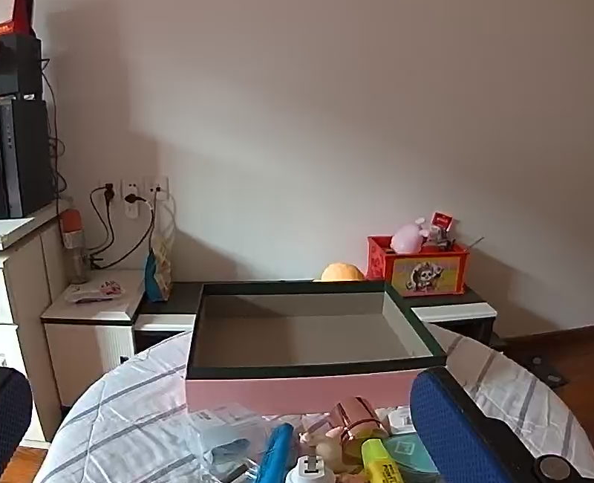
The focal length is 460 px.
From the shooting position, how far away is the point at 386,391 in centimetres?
46.9

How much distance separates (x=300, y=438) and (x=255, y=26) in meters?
1.44

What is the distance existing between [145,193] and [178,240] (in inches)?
8.17

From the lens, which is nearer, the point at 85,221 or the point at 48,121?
the point at 48,121

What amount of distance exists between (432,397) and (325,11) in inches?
64.35

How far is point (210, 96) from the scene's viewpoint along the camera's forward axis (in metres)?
1.51

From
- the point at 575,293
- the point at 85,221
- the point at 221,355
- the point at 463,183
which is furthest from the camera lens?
the point at 575,293

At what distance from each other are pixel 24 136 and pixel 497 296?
75.49 inches

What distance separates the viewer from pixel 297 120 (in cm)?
157.4

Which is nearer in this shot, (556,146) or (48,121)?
(48,121)

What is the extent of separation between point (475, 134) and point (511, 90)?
0.869 feet

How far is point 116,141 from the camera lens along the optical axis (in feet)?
4.92

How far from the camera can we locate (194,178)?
157.4 centimetres

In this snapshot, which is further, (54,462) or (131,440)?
(131,440)

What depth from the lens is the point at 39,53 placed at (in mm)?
1270

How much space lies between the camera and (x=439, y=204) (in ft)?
5.65

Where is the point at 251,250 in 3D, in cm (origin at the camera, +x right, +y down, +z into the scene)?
(-16.6, 3.4, 166.5)

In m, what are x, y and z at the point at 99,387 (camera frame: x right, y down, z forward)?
(-0.225, 0.172, 0.478)

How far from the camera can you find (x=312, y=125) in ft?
5.20

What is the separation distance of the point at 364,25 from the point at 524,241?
43.57 inches

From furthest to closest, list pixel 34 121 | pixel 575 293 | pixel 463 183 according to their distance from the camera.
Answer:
1. pixel 575 293
2. pixel 463 183
3. pixel 34 121

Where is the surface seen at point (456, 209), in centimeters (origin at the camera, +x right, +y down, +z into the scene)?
(63.5, -12.4, 173.7)

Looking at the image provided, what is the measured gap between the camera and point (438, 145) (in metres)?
1.67
